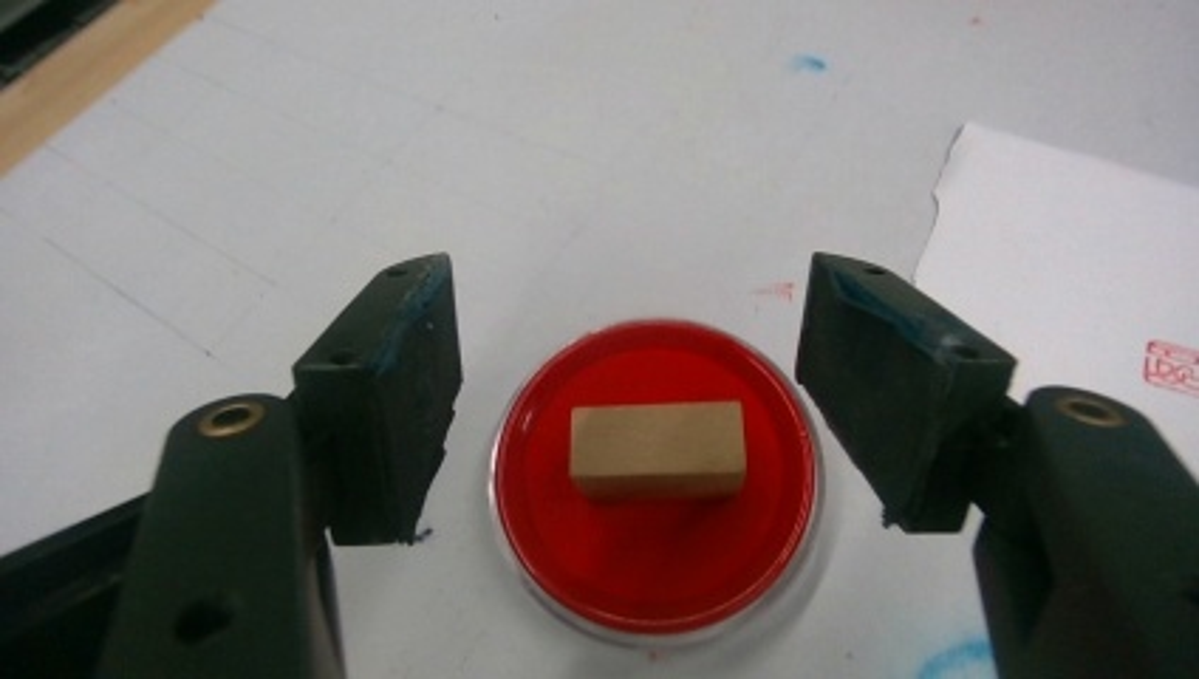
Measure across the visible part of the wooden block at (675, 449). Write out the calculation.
Physical span ≈ 3.5 cm
Opposite edges: (572, 453), (744, 448)
Span in the image = √((744 - 572)² + (453 - 448)²) = 172 px
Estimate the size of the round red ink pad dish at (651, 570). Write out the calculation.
Physical span ≈ 7.7 cm
Opposite edges: (540, 597), (772, 365)
Span in the image = √((772 - 540)² + (597 - 365)²) = 328 px
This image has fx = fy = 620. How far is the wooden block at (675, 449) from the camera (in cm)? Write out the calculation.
Depth = focal length · physical span / span in the image = 620 · 3.5 / 172 = 12.6 cm
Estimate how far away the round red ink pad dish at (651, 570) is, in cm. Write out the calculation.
Depth = focal length · physical span / span in the image = 620 · 7.7 / 328 = 14.6 cm
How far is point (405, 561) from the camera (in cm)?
15.8
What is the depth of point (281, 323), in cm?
19.8
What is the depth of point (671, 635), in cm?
13.0
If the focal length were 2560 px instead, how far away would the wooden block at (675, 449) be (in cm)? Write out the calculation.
Depth = focal length · physical span / span in the image = 2560 · 3.5 / 172 = 52.1 cm
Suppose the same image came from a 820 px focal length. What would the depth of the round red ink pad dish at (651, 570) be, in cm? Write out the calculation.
Depth = focal length · physical span / span in the image = 820 · 7.7 / 328 = 19.2 cm
